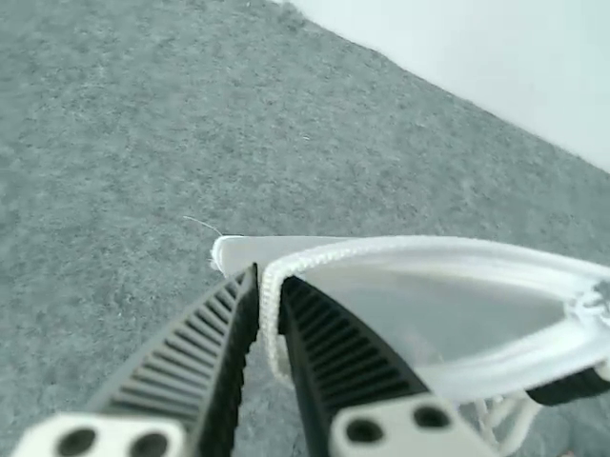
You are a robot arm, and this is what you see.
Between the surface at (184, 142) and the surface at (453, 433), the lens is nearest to the surface at (453, 433).
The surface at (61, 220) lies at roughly 306 mm from the camera.
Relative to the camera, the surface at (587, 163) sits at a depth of 484 mm.
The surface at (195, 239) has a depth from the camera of 323 mm.
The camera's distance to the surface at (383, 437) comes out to 72 mm.
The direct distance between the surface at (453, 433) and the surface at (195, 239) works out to 274 mm.
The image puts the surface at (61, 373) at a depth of 262 mm.
